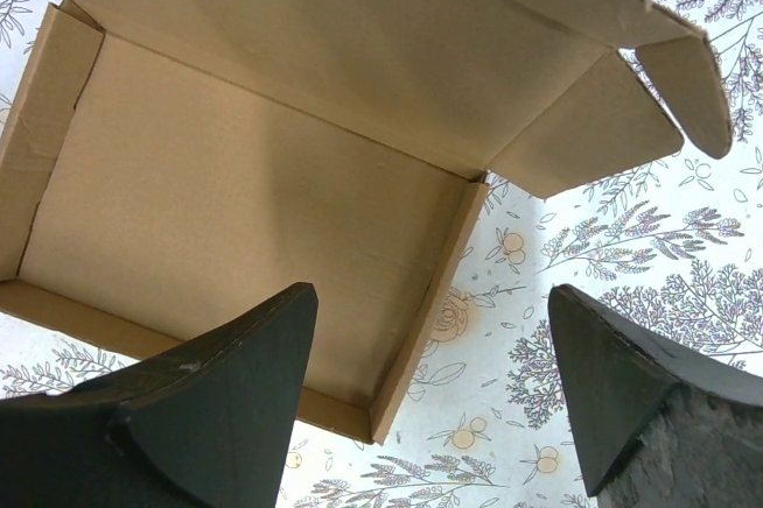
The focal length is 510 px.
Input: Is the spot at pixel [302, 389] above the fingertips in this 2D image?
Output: No.
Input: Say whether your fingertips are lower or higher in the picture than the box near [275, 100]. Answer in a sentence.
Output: The fingertips are lower in the picture.
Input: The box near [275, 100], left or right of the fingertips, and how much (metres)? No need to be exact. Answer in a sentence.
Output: The TCP must translate sideways to align with the box near [275, 100], by 0.08 metres to the left.
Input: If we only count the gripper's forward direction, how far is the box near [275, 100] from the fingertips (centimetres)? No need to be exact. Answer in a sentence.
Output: The axial distance from the jaws to the box near [275, 100] is 13 centimetres.
